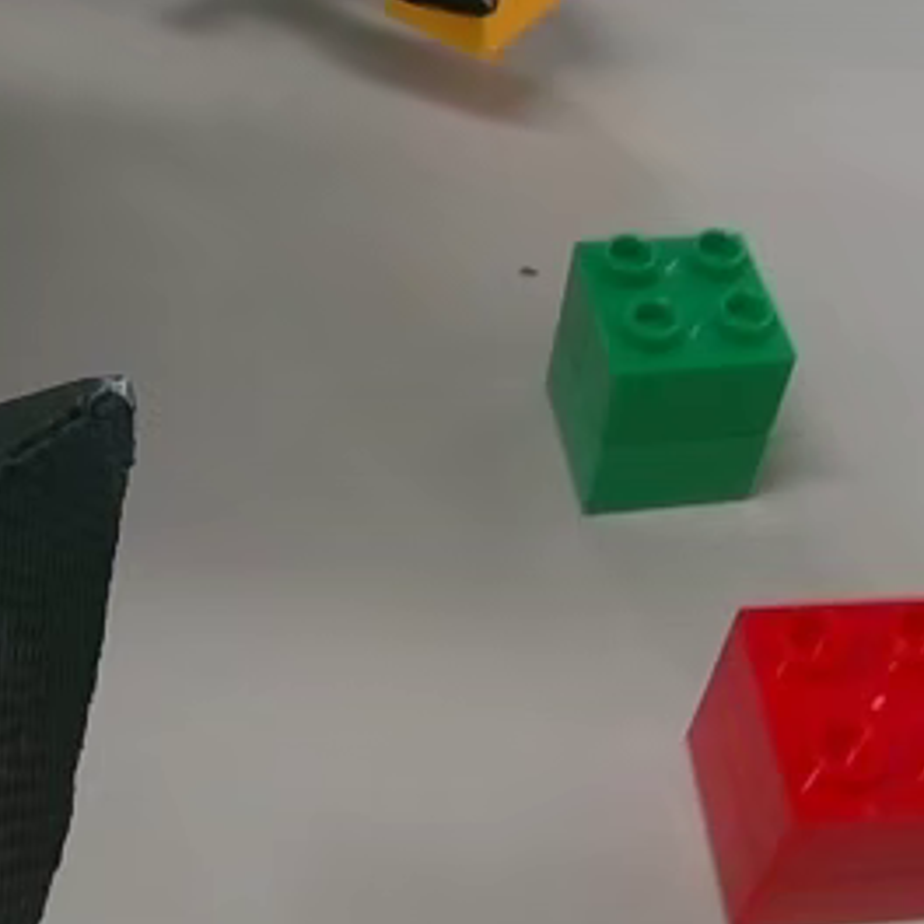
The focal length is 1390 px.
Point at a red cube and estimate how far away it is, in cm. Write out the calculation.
Pixel: (855, 761)
Edge pixels: (842, 602), (868, 923)
Span in the image = √((868 − 842)² + (923 − 602)²) = 322 px
Physical span ≈ 4.3 cm
Distance from the camera = focal length × physical span ÷ span in the image = 1390 × 4.3 ÷ 322 = 18.6 cm
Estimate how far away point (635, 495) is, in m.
0.233
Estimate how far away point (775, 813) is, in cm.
17.2
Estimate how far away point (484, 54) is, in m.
0.319
